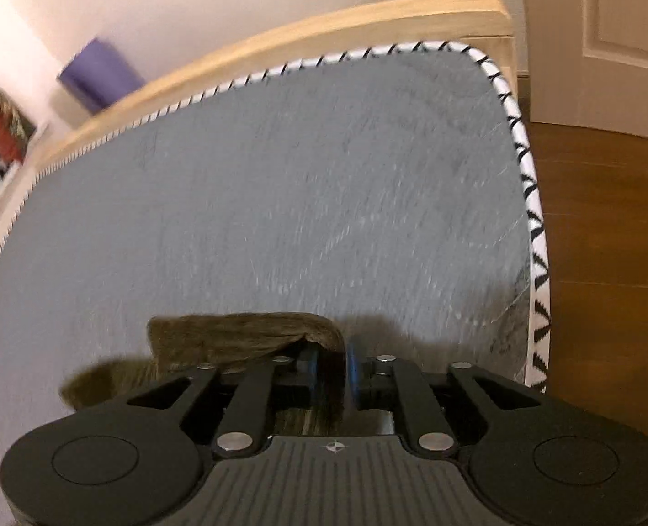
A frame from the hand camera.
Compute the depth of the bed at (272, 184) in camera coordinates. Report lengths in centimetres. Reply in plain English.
30.5 centimeters, roughly.
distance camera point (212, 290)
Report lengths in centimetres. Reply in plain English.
Point (212, 290) sits about 27.5 centimeters away.
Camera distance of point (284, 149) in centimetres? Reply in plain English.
Around 32.2 centimeters.
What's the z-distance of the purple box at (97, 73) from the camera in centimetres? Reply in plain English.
I'd estimate 80.8 centimeters.
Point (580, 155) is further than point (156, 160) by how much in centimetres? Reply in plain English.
The gap is 15.3 centimeters.
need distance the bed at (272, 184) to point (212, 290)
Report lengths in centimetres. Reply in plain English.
About 10.9 centimeters.
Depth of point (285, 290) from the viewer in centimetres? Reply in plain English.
24.4 centimeters from the camera.
